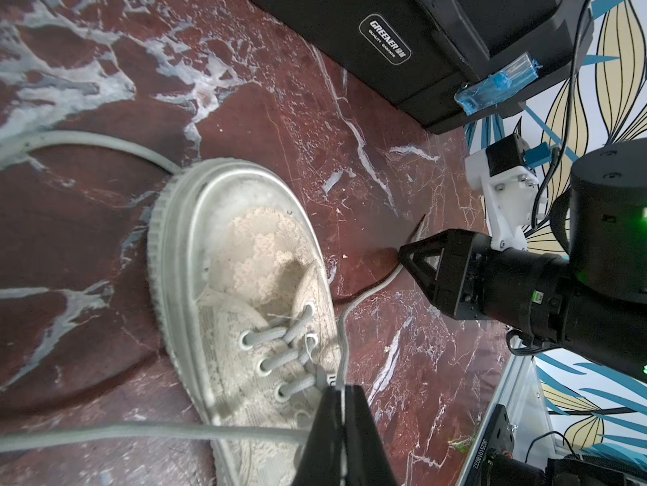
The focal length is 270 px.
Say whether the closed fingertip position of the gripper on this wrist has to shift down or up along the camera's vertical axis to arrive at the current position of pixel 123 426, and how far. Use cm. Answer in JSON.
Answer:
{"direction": "down", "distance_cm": 3.5}

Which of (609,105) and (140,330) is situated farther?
(609,105)

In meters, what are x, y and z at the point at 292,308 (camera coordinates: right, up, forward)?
(-0.017, -0.035, 0.156)

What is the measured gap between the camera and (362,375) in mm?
247

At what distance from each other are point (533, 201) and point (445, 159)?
0.21m

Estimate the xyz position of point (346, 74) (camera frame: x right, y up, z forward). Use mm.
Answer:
(25, 167, 286)

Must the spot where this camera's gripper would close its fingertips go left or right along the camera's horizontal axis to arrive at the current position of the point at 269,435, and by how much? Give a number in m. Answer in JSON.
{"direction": "left", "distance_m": 0.031}

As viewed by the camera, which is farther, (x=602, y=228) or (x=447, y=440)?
(x=447, y=440)

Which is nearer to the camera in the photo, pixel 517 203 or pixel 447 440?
pixel 517 203

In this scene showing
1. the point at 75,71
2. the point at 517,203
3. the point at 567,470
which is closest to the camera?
the point at 75,71

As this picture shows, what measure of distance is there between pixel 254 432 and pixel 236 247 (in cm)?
8.2

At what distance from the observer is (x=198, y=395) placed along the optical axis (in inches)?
5.11

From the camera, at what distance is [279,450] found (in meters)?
0.13

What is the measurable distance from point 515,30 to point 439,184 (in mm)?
191

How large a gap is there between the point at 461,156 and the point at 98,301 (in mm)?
499

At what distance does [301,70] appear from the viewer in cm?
24.7

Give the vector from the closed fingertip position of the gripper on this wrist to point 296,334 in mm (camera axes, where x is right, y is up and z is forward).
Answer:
(-21, 4, 54)

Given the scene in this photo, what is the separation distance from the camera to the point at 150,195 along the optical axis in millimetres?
162

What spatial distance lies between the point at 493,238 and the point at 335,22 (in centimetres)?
21.7

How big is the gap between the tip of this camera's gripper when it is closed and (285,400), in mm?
55

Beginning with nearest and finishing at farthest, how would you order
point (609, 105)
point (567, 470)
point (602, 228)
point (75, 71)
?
point (602, 228), point (75, 71), point (567, 470), point (609, 105)

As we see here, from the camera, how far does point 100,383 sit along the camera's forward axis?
139 millimetres

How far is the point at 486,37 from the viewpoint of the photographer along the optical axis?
9.09 inches

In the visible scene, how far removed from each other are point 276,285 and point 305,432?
0.241 feet

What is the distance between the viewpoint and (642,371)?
13.6cm

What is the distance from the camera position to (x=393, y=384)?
27.1 cm

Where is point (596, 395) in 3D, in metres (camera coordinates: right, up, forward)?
(0.539, -0.280, 0.499)
